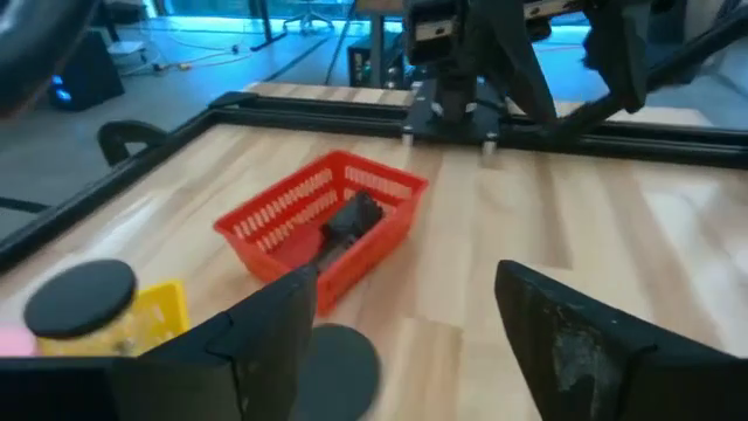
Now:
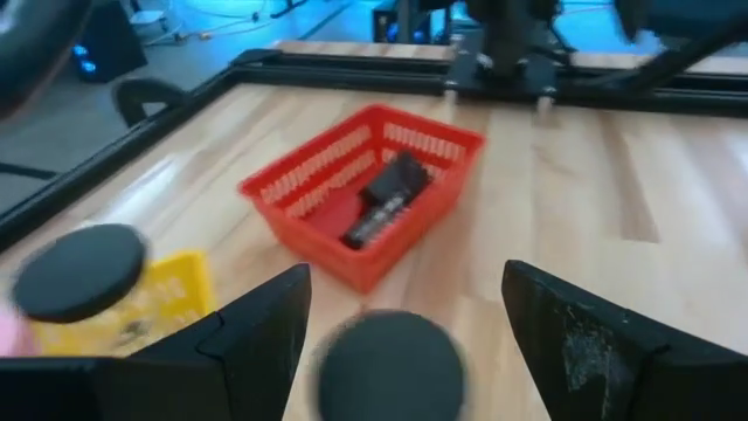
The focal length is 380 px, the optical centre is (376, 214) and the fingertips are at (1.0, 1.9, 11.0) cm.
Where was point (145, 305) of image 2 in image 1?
[130, 328]
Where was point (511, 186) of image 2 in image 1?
[455, 220]
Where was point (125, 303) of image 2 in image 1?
[114, 325]
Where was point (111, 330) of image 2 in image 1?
[103, 348]
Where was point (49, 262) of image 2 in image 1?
[57, 288]
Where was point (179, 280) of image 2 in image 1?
[160, 306]
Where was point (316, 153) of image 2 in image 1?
[284, 192]
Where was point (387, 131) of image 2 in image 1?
[347, 173]
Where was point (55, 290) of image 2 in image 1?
[63, 312]
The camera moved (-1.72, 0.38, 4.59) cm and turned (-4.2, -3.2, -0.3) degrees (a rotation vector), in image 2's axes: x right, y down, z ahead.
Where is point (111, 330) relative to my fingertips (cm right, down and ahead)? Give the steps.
Same point in image 1: (103, 348)
Lens distortion: small
With the camera's turn undone = (103, 348) rotated by (4.2, 3.2, 0.3) degrees = (139, 312)
Disparity in x = 139 − 111 = 28 px
Pixels from centre = 139 − 376 = -237 px
Depth = (focal length × move right − pixels from centre × move ahead) / disparity = (380 × (-1.72) − (-237) × 4.59) / 28 = (-653.6 − (-1087.83)) / 28 = 434.23 / 28 = 15.5 cm
Right of the camera = (x − centre x) × depth / focal length = (111 − 376) × 15.5 / 380 = -10.8 cm
Down from the camera = (y − centre y) × depth / focal length = (330 − 214) × 15.5 / 380 = 4.7 cm
Offset = (right, down, depth) − fingertips = (-10.8, 4.7, 15.5) − (1.0, 1.9, 11.0) = (-11.8, 2.8, 4.5) cm
If I closed now, would that point be between the fingertips? no
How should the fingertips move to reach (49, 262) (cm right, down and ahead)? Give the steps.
Same point in image 1: (57, 288)
Lens distortion: small
With the camera's turn undone = (57, 288) rotated by (4.2, 3.2, 0.3) degrees = (94, 255)
Disparity in x = 94 − 49 = 45 px
Pixels from centre = 94 − 376 = -282 px
Depth = (focal length × move right − pixels from centre × move ahead) / disparity = (380 × (-1.72) − (-282) × 4.59) / 45 = (-653.6 − (-1294.38)) / 45 = 640.78 / 45 = 14.2 cm
Right of the camera ≈ -12.4 cm
Down from the camera ≈ 1.8 cm
Offset = (right, down, depth) − fingertips = (-12.4, 1.8, 14.2) − (1.0, 1.9, 11.0) = (-13.4, -0.1, 3.2) cm
If I closed now, would that point be between the fingertips? no
